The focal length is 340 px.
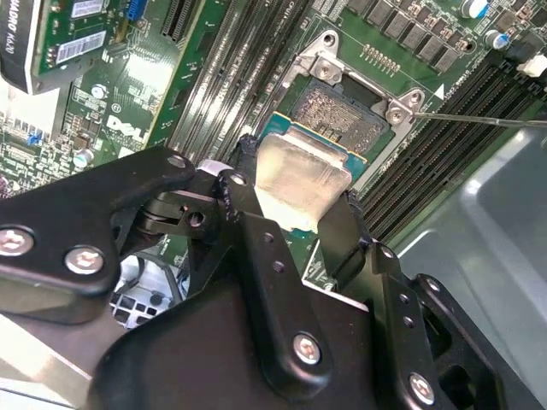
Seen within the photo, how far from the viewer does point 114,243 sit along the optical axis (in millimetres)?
68

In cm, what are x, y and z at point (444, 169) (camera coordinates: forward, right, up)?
(20.2, 10.3, 2.0)

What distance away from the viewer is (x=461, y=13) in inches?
6.12

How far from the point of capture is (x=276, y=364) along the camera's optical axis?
0.058m

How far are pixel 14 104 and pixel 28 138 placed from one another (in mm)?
28

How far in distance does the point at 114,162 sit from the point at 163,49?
10.5 cm

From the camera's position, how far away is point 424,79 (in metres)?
0.174

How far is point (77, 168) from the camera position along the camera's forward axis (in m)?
0.212

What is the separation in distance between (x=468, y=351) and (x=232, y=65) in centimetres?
15.5

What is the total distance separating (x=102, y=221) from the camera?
70 millimetres

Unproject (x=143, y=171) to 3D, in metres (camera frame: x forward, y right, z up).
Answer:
(0.092, -0.035, 0.009)

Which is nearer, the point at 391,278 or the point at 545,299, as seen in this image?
the point at 391,278

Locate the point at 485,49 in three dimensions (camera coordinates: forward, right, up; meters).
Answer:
(0.165, 0.105, 0.076)

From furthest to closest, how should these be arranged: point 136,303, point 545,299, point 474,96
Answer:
1. point 136,303
2. point 474,96
3. point 545,299

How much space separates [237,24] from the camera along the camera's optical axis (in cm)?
16.0

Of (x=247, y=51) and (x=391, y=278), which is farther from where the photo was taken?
(x=247, y=51)

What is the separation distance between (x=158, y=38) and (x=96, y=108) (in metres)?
0.056

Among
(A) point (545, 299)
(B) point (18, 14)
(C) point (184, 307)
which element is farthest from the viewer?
(A) point (545, 299)

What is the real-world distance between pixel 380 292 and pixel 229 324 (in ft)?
0.155

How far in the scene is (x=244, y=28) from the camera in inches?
6.35

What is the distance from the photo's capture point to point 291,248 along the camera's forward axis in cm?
24.5

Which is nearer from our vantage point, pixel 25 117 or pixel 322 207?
pixel 322 207

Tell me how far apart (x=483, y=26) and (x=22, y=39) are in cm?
18.9
